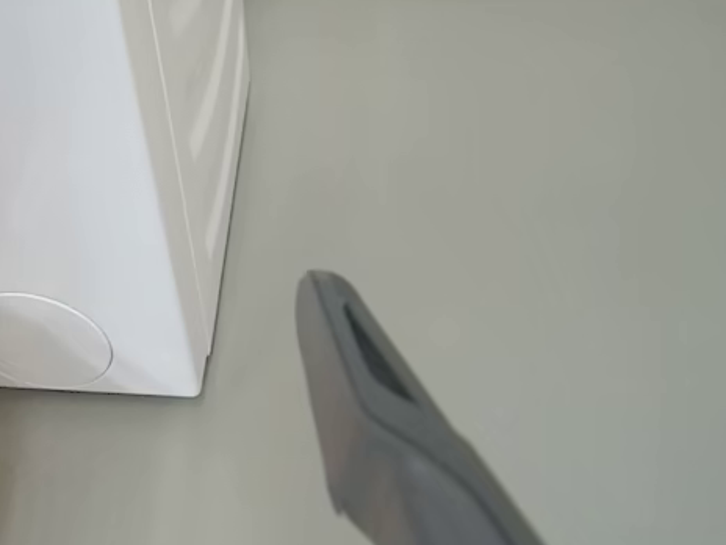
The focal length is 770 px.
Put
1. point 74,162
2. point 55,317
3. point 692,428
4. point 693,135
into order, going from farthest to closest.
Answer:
point 693,135 > point 692,428 > point 55,317 > point 74,162

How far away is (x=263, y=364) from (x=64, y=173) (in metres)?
0.265

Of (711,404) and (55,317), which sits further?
(711,404)

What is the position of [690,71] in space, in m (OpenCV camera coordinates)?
(0.324, -0.209, 0.913)

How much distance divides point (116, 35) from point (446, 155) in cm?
49.9

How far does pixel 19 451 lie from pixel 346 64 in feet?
1.927

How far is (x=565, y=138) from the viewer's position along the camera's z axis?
0.832 metres

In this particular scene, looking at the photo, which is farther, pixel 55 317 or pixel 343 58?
pixel 343 58

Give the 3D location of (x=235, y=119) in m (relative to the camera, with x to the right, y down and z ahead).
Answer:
(-0.124, -0.153, 0.768)

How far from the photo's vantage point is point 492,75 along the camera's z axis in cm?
91.1

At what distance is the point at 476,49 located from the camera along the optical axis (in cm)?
95.0

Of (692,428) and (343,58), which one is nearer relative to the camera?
(692,428)

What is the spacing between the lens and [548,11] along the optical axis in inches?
39.79

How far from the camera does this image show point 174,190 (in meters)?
0.463

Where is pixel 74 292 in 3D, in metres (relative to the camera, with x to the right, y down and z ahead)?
(-0.182, 0.014, 0.474)

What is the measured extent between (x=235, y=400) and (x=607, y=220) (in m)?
0.364

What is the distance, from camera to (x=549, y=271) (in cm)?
70.3

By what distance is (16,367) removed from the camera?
53.0 cm

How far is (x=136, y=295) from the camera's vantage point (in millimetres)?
479

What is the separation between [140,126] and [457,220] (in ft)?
1.336

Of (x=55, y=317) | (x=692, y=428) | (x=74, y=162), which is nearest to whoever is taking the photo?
(x=74, y=162)

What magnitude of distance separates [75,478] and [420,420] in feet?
1.679

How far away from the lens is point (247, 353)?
2.050ft
